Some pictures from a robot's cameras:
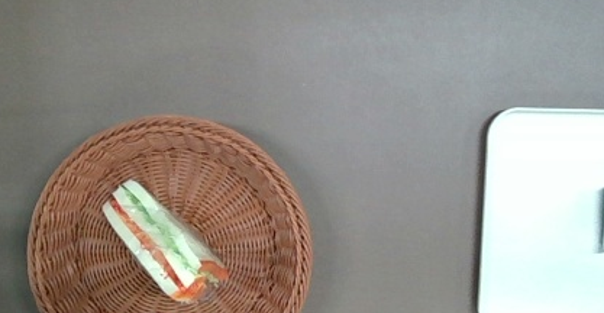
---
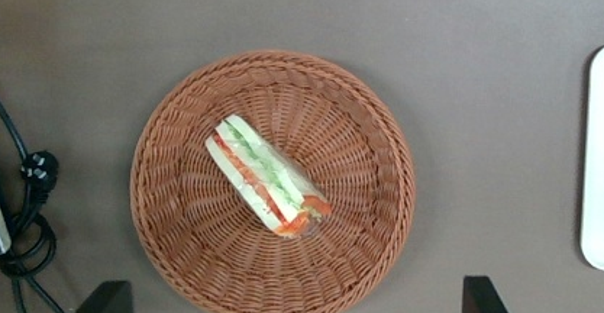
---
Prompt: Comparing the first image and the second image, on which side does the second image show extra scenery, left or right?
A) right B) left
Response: B

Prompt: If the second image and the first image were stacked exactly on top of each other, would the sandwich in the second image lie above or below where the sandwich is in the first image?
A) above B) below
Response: A

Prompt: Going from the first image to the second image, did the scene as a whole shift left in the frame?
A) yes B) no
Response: B

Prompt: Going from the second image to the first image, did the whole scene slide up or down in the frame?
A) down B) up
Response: A

